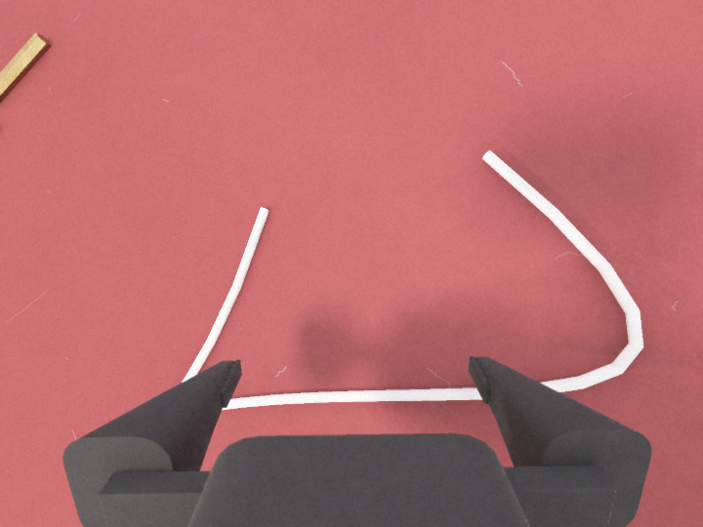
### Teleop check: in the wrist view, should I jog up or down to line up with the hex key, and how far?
Shift 0.106 m up to line up.

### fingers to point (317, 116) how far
Around 0.108 m, I'd say.

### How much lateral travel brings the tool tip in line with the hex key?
Around 0.199 m to the left.

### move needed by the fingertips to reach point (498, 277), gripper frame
0.049 m to the right, 0.020 m up and 0.024 m forward, gripper frame.

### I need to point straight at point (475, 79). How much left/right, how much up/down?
Adjust 0.045 m to the right and 0.086 m up.

